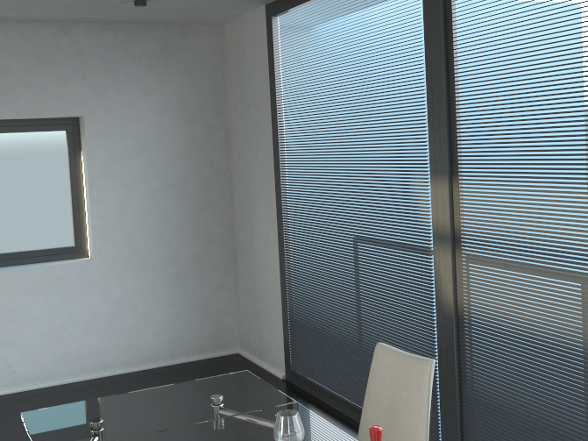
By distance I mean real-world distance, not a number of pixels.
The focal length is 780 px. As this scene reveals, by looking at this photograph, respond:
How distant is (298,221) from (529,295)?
2226mm

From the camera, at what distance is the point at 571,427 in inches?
124

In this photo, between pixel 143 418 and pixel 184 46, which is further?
pixel 184 46

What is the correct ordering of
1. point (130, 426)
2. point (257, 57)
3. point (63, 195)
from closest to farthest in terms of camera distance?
1. point (130, 426)
2. point (257, 57)
3. point (63, 195)

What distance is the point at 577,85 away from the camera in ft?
9.77

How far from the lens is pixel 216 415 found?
287 centimetres

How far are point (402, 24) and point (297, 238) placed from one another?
187 cm

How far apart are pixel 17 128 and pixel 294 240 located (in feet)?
7.53

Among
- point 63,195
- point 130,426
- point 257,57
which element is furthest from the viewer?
point 63,195

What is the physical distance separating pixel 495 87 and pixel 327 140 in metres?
1.59

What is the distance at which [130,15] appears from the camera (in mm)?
5610

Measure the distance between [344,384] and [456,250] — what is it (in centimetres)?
151

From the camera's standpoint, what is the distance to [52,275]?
583cm

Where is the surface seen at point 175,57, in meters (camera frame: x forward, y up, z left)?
(6.12, 1.29, 0.94)

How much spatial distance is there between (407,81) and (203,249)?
9.44 feet

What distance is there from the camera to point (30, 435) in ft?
9.10

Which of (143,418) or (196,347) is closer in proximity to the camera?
(143,418)

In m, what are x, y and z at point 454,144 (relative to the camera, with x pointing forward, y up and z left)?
(3.67, 0.36, -0.76)

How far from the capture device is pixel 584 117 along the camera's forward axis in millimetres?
2963

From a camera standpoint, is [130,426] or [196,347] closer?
[130,426]

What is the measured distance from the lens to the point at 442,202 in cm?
379

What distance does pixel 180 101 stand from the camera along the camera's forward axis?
6.17 m

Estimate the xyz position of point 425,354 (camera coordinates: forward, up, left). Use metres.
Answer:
(4.07, -0.70, -0.68)
